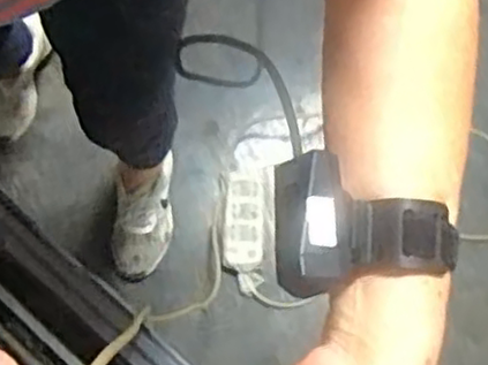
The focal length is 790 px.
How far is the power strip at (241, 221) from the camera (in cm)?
148.3
